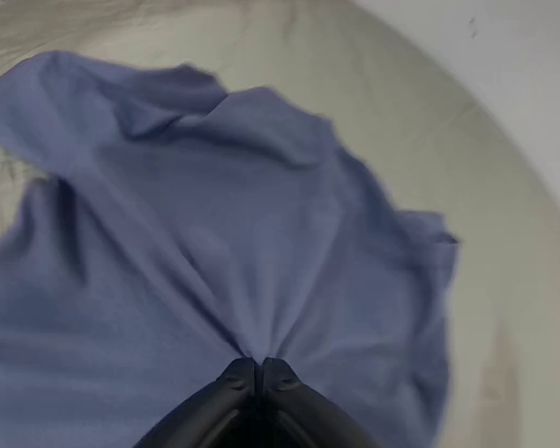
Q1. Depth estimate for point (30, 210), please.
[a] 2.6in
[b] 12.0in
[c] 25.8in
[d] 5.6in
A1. d

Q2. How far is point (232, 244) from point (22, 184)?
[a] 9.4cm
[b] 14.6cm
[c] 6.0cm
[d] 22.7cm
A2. b

